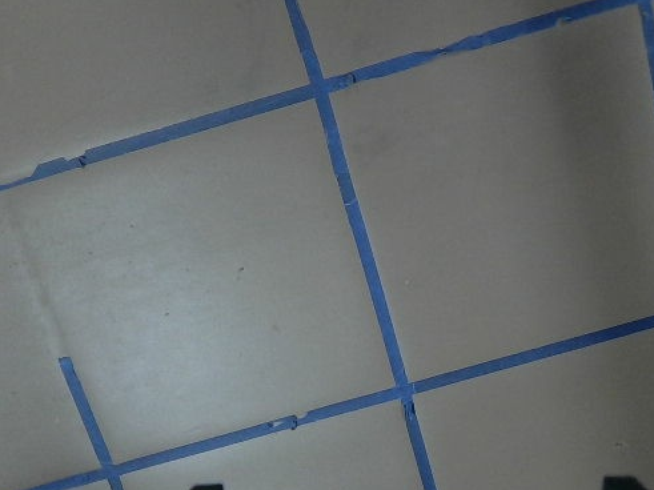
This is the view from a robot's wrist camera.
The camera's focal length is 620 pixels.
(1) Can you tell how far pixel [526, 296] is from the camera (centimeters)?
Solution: Maybe 47.5 cm.
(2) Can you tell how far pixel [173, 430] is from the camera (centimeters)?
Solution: Maybe 50.2 cm.
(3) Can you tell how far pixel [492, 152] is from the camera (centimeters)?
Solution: Maybe 45.6 cm.
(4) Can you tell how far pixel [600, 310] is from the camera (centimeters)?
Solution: Maybe 47.6 cm.
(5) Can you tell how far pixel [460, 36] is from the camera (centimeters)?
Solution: Maybe 44.2 cm.
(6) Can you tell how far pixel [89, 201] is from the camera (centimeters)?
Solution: Maybe 47.0 cm.
